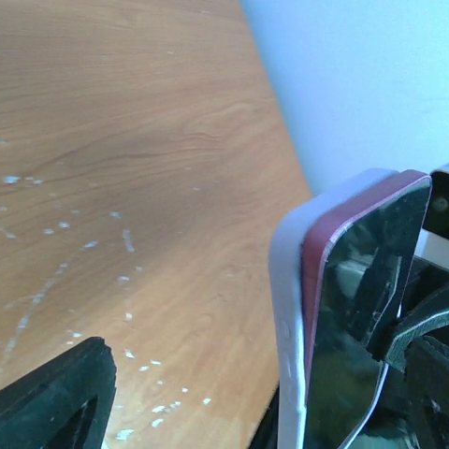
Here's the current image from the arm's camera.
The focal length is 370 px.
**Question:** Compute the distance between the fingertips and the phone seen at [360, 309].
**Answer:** roughly 59 millimetres

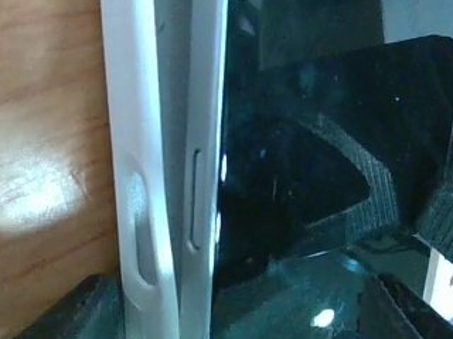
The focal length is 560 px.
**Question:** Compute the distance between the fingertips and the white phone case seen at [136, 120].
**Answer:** roughly 40 millimetres

